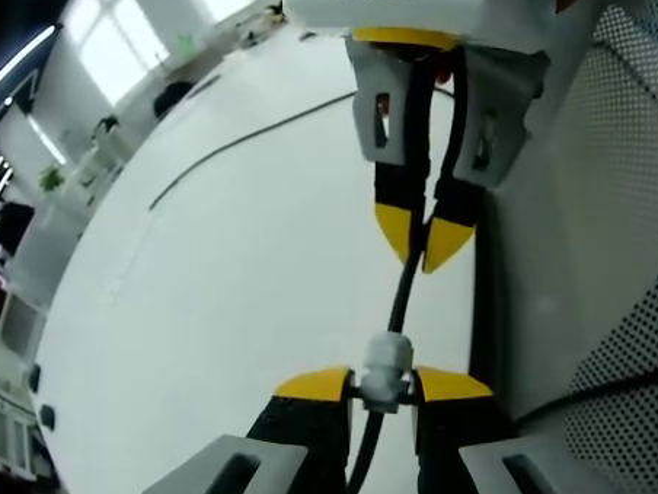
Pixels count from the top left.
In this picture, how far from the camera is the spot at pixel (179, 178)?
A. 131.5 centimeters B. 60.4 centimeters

B

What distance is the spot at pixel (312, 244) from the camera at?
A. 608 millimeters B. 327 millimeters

B

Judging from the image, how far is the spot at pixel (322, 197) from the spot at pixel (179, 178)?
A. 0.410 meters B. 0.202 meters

A

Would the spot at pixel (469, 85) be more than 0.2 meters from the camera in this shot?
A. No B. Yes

A

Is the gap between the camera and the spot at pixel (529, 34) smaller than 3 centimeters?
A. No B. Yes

A

